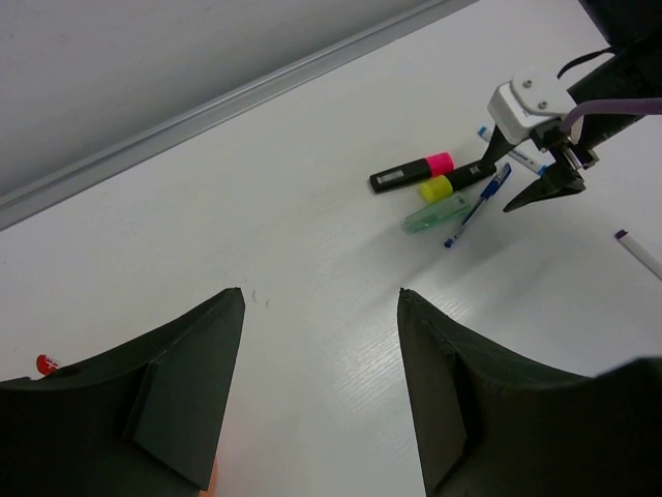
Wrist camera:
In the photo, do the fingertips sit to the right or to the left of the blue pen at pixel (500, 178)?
left

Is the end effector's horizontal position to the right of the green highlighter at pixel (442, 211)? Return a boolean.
false

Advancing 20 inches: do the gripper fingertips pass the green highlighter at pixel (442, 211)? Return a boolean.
true

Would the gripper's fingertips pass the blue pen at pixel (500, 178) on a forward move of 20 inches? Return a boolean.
true

